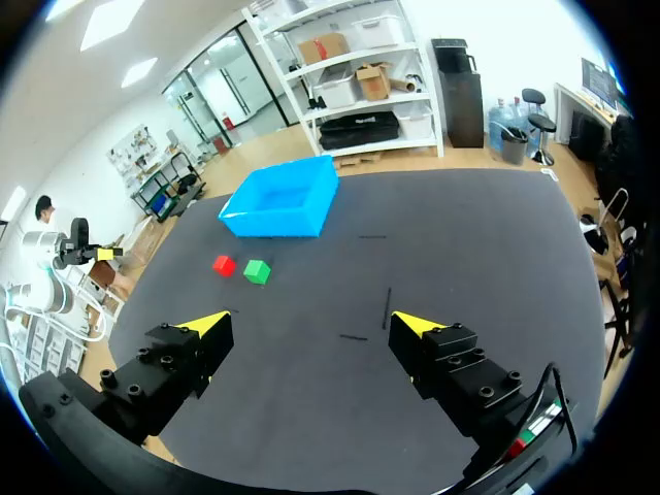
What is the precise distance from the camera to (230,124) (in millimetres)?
3677

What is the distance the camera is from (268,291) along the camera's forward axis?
1.161ft

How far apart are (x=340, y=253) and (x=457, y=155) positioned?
5.776 ft

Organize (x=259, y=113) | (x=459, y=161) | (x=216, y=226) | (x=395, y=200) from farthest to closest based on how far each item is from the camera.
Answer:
(x=259, y=113) > (x=459, y=161) > (x=216, y=226) > (x=395, y=200)

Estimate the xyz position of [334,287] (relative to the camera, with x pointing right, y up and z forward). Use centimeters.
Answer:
(2.4, -6.8, 31.3)

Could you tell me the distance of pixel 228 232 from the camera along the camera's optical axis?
523 millimetres

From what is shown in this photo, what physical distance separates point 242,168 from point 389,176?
284.2 cm

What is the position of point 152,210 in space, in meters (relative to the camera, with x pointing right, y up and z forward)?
(-3.056, 0.541, 3.145)

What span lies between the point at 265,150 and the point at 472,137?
2715mm

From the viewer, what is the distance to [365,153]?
185.2 cm

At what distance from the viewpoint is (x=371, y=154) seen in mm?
1826

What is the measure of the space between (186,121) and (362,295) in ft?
16.872

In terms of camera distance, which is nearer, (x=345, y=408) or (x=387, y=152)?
(x=345, y=408)

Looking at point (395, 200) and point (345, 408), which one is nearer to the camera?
point (345, 408)

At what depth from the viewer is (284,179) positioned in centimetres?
50.9

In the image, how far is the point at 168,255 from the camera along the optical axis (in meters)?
0.586

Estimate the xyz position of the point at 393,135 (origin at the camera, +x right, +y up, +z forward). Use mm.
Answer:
(639, 893, 1634)

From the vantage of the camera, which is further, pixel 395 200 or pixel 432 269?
pixel 395 200

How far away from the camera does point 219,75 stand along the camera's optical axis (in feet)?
9.433

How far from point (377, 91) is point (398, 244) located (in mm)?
1468

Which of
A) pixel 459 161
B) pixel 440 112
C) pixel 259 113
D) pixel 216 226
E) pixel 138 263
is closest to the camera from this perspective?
pixel 216 226

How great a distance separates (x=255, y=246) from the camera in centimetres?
44.4

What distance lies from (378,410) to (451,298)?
0.161m
